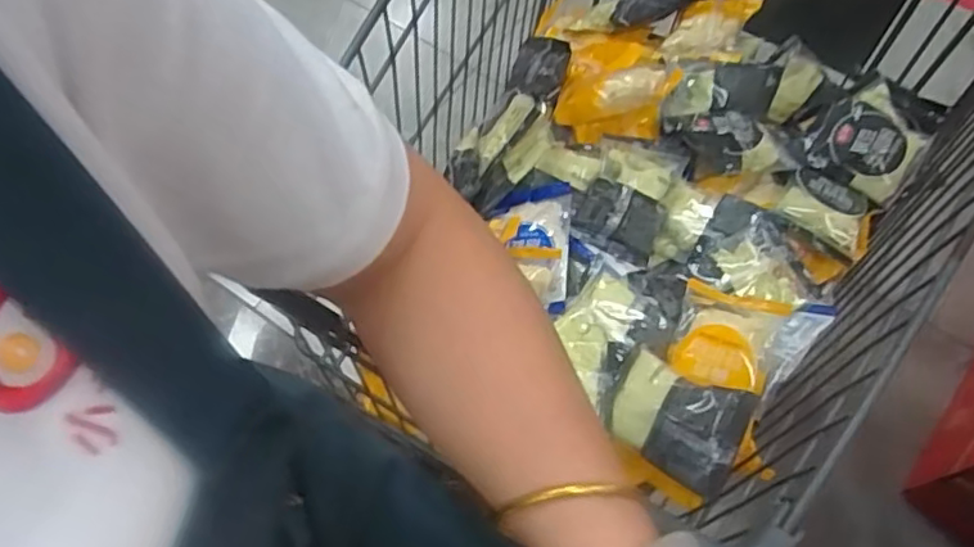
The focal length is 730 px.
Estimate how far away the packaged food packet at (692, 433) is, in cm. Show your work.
Edges: (613, 396), (738, 449)
Real size ≈ 9.3 cm
Apparent size = √((738 - 613)² + (449 - 396)²) = 136 px
Depth = focal length · real size / apparent size = 730 · 9.3 / 136 = 49.9 cm
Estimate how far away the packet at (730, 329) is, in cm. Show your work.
Edges: (686, 286), (791, 315)
Real size ≈ 7.9 cm
Apparent size = √((791 - 686)² + (315 - 286)²) = 109 px
Depth = focal length · real size / apparent size = 730 · 7.9 / 109 = 52.9 cm
